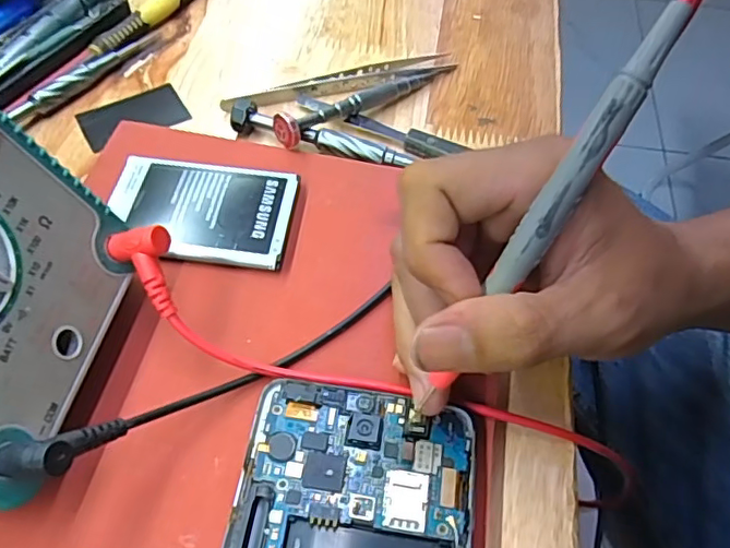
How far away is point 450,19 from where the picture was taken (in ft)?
1.243

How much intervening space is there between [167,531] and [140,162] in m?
0.162

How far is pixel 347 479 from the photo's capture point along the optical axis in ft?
0.672

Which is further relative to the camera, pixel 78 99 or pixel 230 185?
pixel 78 99

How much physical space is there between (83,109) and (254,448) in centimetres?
20.9

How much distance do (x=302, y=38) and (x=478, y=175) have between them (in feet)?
0.728

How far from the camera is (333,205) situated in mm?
280

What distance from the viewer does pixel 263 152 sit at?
297mm

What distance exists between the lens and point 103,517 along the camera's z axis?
20.1 centimetres

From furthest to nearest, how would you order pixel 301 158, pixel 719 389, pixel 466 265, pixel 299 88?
pixel 719 389
pixel 299 88
pixel 301 158
pixel 466 265

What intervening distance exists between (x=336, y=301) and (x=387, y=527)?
9.0 centimetres

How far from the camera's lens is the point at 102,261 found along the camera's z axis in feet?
0.717

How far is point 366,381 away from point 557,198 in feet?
0.323

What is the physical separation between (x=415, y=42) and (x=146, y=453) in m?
0.271

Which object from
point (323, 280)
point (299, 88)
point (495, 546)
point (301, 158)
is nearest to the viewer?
point (495, 546)

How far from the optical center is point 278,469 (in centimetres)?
20.6

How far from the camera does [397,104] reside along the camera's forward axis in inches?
12.91

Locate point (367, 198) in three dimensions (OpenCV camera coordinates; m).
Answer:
(0.001, -0.035, 0.285)

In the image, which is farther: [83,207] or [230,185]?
[230,185]

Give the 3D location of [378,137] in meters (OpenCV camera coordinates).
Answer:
(0.007, -0.069, 0.309)

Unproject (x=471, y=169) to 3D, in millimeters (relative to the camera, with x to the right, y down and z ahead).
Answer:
(32, -31, 182)

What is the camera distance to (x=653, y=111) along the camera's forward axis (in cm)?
144.1
